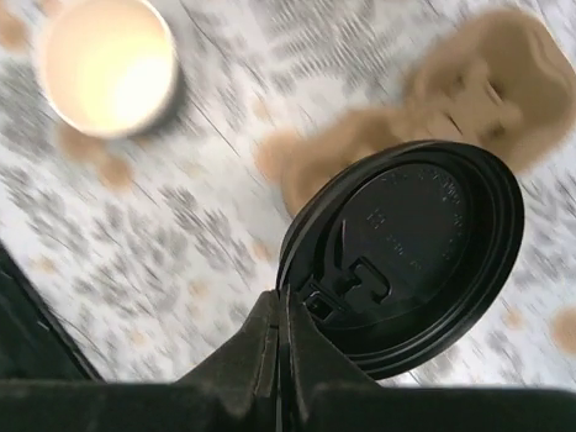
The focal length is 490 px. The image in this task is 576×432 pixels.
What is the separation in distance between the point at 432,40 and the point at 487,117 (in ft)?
0.27

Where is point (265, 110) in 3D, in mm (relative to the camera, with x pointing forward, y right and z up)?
(405, -18, 87)

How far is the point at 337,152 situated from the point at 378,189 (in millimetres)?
183

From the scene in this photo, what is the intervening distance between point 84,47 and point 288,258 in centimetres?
24.9

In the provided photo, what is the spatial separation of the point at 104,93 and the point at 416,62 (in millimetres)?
244

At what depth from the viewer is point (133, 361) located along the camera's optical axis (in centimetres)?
40.6

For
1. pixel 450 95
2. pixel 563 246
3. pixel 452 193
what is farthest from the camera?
pixel 563 246

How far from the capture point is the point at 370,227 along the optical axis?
0.514ft

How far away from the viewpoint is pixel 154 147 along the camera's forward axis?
40.7cm

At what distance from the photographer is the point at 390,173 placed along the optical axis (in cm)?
15.2

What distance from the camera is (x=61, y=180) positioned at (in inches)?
16.09

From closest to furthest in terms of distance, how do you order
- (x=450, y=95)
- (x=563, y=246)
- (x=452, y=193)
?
(x=452, y=193)
(x=450, y=95)
(x=563, y=246)

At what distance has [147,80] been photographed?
0.34m

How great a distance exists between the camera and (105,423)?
0.03 metres

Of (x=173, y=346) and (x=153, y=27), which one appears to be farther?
(x=173, y=346)

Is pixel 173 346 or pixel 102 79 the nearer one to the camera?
pixel 102 79

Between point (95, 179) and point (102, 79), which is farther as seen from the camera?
point (95, 179)

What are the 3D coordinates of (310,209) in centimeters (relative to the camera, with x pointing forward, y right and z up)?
(14.9, 0.7, 0.2)

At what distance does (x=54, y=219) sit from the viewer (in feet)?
1.34

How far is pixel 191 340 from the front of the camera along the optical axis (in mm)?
405

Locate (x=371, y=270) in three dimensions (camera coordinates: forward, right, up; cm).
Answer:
(16.1, 2.8, -1.8)

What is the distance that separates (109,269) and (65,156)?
0.10 m

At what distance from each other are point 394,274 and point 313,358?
81mm
